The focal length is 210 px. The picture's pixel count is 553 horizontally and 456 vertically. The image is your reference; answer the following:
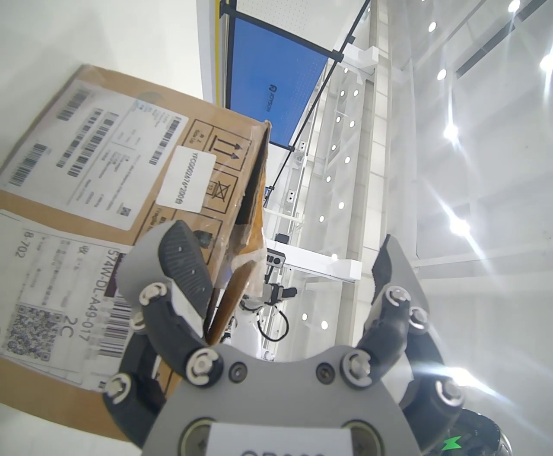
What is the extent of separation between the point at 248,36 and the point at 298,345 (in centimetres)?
679.8

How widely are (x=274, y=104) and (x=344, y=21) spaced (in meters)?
1.104

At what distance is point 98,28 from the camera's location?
0.154m

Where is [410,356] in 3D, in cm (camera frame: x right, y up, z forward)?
(4.6, -4.6, 7.1)

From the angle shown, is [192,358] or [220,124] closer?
[192,358]

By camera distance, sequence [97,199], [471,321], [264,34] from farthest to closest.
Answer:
[471,321]
[264,34]
[97,199]

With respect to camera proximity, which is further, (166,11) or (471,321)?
(471,321)

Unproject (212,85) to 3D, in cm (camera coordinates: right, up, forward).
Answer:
(-74.3, 152.2, 214.7)

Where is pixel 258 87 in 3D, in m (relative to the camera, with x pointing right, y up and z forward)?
(-0.280, 1.640, 2.351)

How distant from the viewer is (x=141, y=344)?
0.075 meters

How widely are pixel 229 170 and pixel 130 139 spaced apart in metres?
0.071

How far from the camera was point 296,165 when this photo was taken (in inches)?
252.76

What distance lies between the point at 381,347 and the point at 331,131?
771.7 centimetres

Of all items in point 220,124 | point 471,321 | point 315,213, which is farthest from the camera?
point 315,213

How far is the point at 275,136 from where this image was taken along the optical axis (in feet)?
9.745

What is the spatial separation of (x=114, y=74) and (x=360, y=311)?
5.867 m

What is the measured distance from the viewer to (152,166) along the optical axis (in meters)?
0.138

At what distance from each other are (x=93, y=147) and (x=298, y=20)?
2.343m

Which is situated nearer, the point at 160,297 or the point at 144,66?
the point at 160,297

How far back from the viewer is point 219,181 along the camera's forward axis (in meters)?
0.148

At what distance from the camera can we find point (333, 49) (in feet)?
5.974

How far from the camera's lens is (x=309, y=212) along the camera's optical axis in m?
6.729

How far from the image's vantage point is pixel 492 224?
132.57 inches
